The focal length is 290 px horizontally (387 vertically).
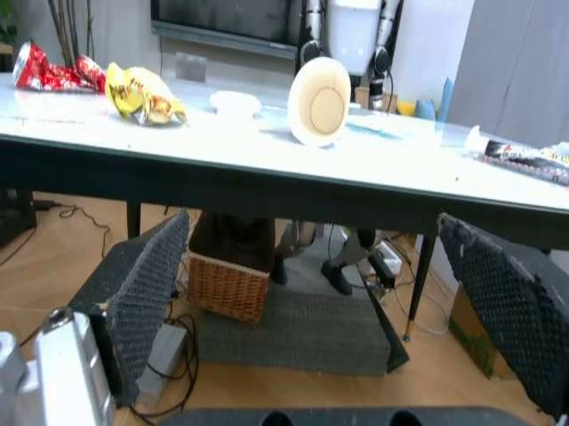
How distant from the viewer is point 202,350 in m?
1.095

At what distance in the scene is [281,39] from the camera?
7.625ft

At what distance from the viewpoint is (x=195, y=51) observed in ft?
7.821

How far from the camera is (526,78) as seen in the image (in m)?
1.361

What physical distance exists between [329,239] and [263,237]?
1.747 ft

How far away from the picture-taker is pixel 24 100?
38.1cm

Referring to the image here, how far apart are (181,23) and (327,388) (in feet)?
7.194

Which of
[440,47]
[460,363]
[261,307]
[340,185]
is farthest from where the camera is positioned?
[440,47]

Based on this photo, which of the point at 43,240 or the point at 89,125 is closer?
the point at 89,125

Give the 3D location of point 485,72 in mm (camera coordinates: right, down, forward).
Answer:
(1136, -589, 1600)

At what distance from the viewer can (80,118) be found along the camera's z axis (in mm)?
352

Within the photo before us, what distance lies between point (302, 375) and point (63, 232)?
1503 millimetres

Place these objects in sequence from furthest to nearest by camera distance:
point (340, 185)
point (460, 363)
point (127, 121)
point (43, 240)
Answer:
point (43, 240) > point (460, 363) > point (127, 121) > point (340, 185)

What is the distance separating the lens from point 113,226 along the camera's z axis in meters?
1.765

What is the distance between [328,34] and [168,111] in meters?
0.891

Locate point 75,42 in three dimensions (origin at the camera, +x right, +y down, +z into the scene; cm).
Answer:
(-154.1, -94.2, 209.4)

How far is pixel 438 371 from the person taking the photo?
1235 mm

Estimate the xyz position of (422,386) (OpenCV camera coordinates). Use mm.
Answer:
(569, 535, 1161)

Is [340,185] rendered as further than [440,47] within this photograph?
No

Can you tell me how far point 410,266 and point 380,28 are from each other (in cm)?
124.4

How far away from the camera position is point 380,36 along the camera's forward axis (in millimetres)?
1118

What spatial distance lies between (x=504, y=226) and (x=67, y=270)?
1702 millimetres

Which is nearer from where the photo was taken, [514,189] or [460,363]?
[514,189]
